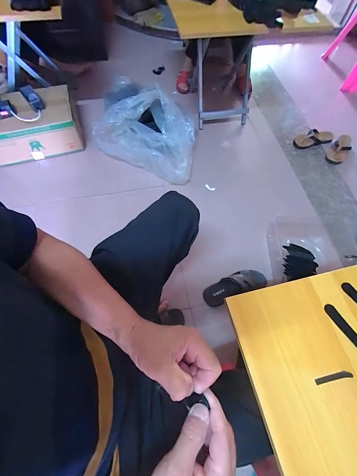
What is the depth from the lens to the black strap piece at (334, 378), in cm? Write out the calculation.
Edges: (314, 381), (352, 373)
True size across the view: about 6.0 cm
Apparent size = sqrt((352 - 314)^2 + (381 - 373)^2) = 39 px
Focal length: about 220 px
Distance from the camera = focal length * true size / apparent size = 220 * 6.0 / 39 = 33.8 cm
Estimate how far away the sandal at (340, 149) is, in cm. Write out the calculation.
Edges: (349, 135), (330, 163)
True size across the view: about 18.3 cm
Apparent size = sqrt((349 - 330)^2 + (163 - 135)^2) = 34 px
Distance from the camera = focal length * true size / apparent size = 220 * 18.3 / 34 = 118.4 cm
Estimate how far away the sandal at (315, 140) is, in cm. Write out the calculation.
Edges: (292, 144), (333, 134)
True size across the view: about 23.2 cm
Apparent size = sqrt((333 - 292)^2 + (144 - 134)^2) = 42 px
Distance from the camera = focal length * true size / apparent size = 220 * 23.2 / 42 = 121.5 cm
